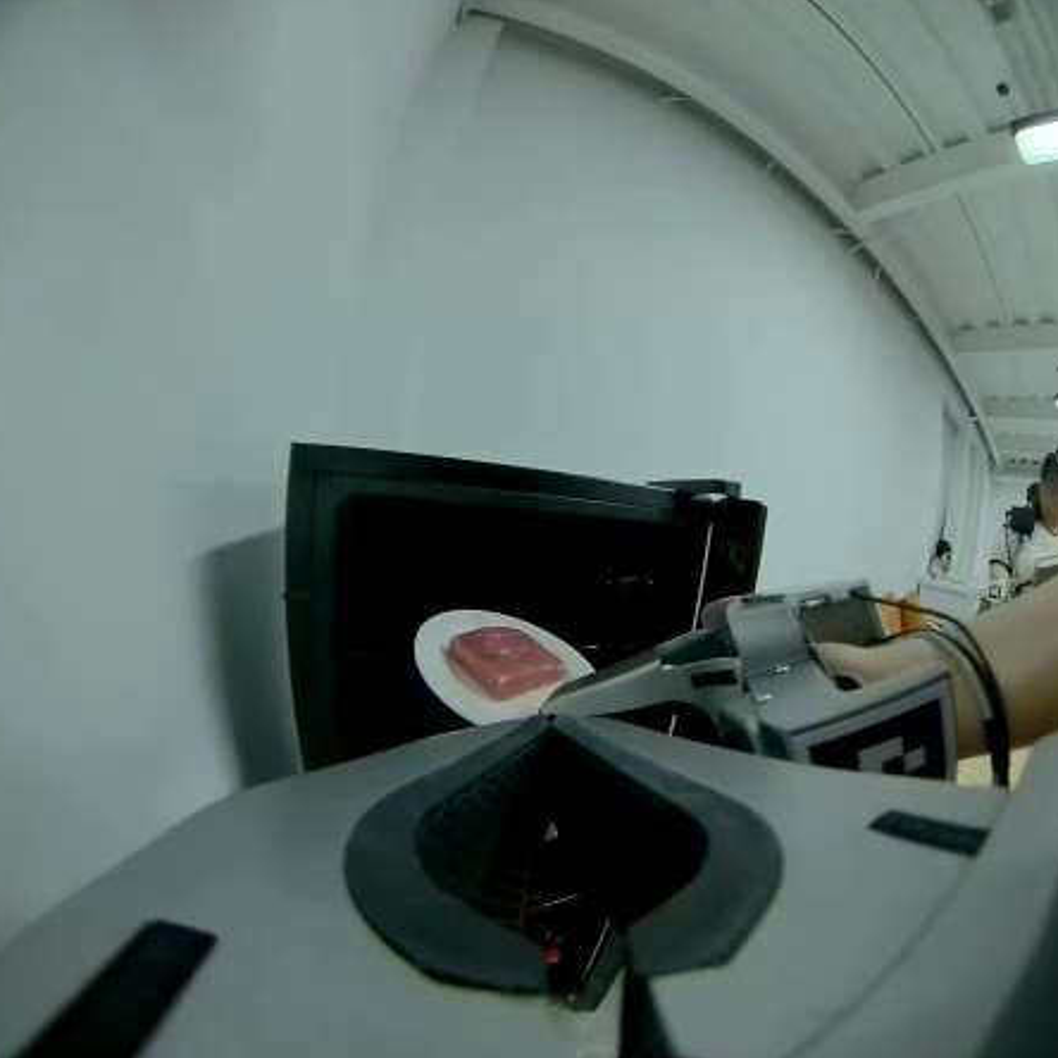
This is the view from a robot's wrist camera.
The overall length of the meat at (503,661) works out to 7.4cm.
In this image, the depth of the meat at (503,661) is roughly 23.1cm.
